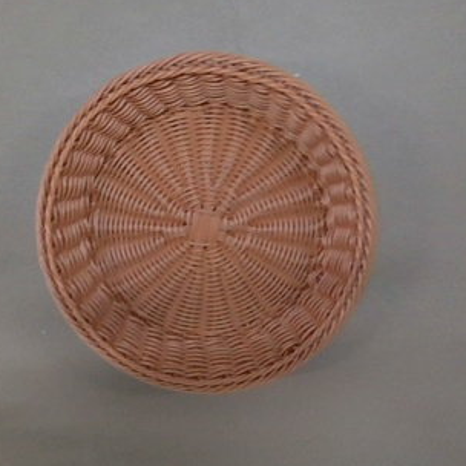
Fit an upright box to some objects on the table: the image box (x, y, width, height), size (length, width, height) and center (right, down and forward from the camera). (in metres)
1. brown wicker basket: [37, 54, 340, 338]; [0.285, 0.282, 0.059]; [-0.024, -0.002, 0.541] m

